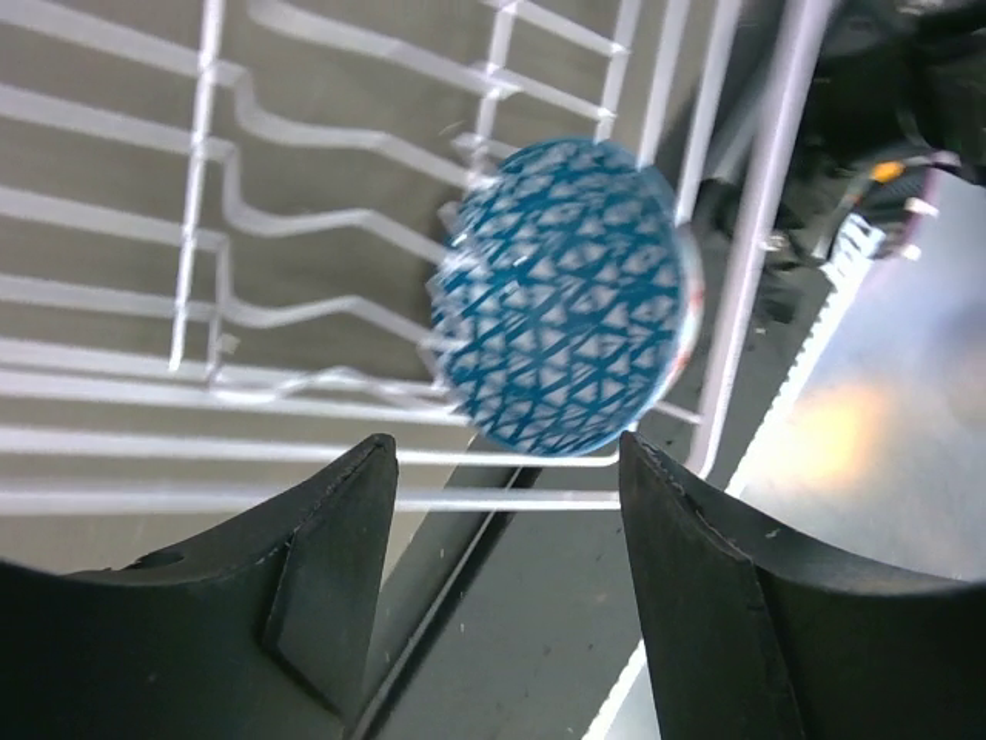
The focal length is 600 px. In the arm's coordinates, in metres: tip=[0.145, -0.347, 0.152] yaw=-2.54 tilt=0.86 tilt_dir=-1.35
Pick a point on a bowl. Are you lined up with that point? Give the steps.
Bowl: pixel (563, 301)
Going straight down, the gripper lands at: (391, 389)
Error right in the picture ≈ 0.048 m
Error up in the picture ≈ 0.038 m
Picture right, in the arm's axes = (cos(yaw), sin(yaw)) = (cos(-2.54), sin(-2.54)) = (-0.824, -0.566)
Picture up, in the arm's axes = (-sin(yaw), cos(yaw)) = (0.566, -0.824)
Move = error right × picture right + error up × picture up = 0.048 × (-0.824, -0.566) + 0.038 × (0.566, -0.824) = (-0.018, -0.058) m
New position = tip + move = (0.145, -0.347) + (-0.018, -0.058) = (0.127, -0.405) m
Length of the move = √((-0.018)² + (-0.058)²) = 0.061 m
Lined up (within 0.02 m)? 0.061 ≥ 0.02, so no
